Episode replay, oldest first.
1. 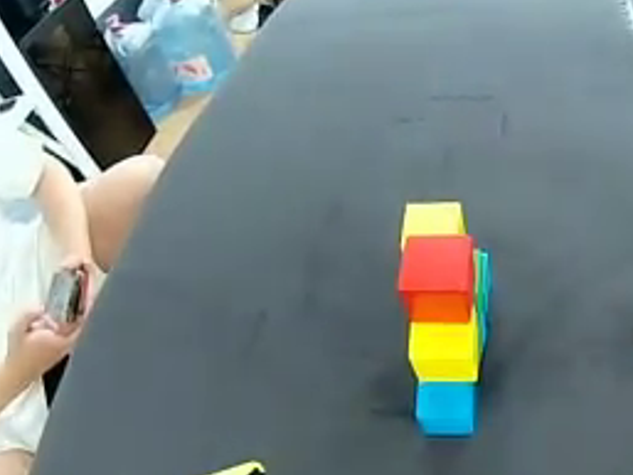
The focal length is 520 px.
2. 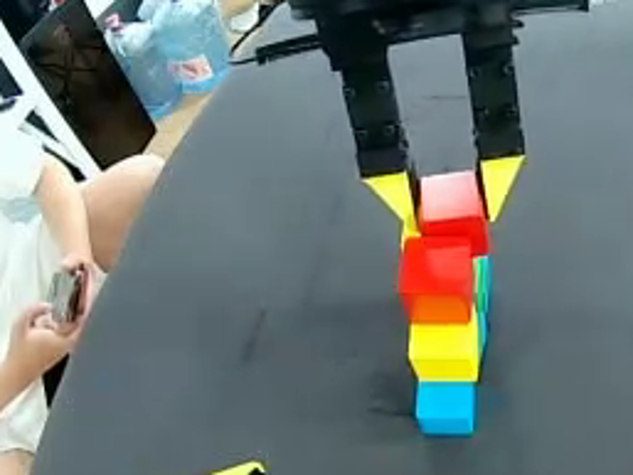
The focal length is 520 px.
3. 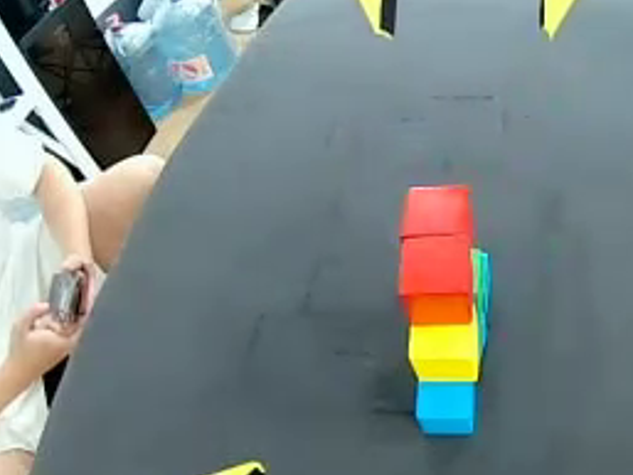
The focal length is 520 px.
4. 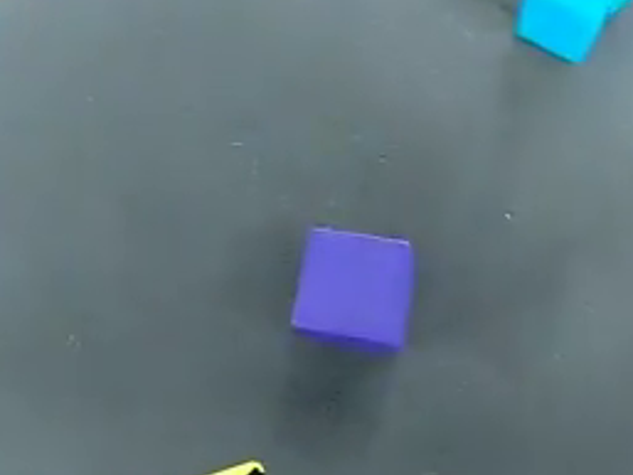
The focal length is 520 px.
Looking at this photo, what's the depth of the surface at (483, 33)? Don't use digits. twenty centimetres
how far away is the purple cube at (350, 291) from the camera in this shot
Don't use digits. fourteen centimetres
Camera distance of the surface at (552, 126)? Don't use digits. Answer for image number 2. forty-one centimetres
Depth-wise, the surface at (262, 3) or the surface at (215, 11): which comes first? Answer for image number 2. the surface at (215, 11)
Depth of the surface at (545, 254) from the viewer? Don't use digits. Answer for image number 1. thirty-four centimetres
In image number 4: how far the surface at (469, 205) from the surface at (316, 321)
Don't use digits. seven centimetres
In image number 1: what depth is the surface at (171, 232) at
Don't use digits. forty-seven centimetres
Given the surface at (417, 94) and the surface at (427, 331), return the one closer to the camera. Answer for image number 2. the surface at (427, 331)
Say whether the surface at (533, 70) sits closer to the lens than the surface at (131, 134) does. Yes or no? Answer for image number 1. yes
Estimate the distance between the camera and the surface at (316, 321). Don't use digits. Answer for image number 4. fourteen centimetres
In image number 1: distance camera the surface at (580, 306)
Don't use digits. thirty centimetres
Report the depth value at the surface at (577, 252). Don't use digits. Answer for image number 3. thirty-three centimetres
